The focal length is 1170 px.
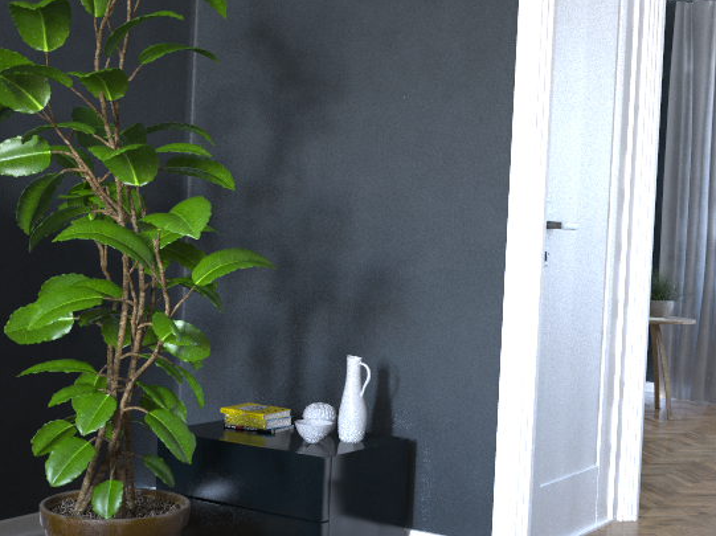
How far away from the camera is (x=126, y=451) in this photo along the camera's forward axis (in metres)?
3.13

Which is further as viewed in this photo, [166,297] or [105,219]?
[105,219]

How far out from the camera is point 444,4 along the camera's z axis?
3.80 metres

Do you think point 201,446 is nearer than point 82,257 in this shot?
Yes

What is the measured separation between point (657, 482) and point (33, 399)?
272cm

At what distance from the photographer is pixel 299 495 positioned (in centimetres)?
346

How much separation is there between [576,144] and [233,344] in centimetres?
142

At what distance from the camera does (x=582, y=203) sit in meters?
4.04

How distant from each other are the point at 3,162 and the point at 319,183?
1.14 m

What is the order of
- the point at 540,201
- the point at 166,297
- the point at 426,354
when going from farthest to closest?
the point at 426,354 > the point at 540,201 > the point at 166,297

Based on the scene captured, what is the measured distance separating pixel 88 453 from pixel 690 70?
6137mm

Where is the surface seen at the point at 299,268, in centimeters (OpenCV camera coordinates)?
(-20, 0, 413)

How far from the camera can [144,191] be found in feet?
13.9

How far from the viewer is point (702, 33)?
789 cm

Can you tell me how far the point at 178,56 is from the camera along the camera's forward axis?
4.35 meters

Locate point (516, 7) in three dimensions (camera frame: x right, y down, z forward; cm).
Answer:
(50, -82, 365)

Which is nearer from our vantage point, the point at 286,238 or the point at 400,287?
the point at 400,287

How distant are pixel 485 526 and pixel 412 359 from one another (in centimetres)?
59

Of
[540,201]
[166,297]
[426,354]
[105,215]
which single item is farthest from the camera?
[426,354]

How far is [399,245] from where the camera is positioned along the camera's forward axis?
12.8 feet

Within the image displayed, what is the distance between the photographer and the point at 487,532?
12.1ft

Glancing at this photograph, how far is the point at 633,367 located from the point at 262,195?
152cm

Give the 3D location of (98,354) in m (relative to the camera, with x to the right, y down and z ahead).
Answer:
(-0.88, 0.29, 4.12)
